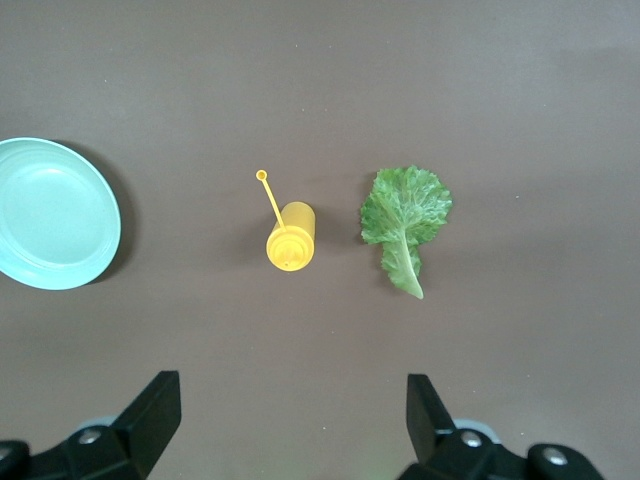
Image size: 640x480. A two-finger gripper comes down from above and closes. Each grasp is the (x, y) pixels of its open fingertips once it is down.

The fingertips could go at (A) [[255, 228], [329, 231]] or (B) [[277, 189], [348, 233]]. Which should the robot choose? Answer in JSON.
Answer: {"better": "A", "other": "finger_hits_object"}

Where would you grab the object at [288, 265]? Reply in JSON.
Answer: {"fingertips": [[251, 238], [329, 229]]}

